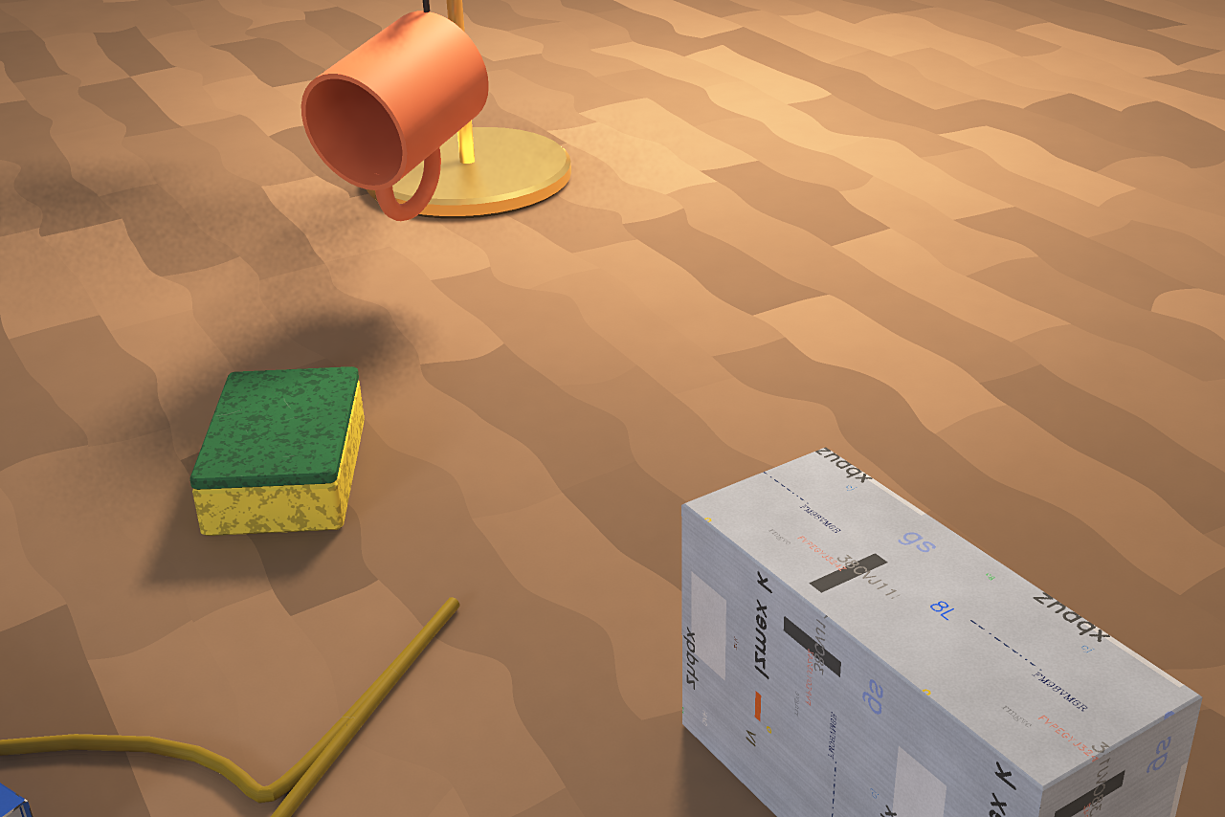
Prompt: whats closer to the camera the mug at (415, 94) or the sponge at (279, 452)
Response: the sponge

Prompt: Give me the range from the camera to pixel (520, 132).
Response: 1.091 m

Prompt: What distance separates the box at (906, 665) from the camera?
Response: 0.435 m

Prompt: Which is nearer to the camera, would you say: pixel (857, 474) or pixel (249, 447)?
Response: pixel (857, 474)

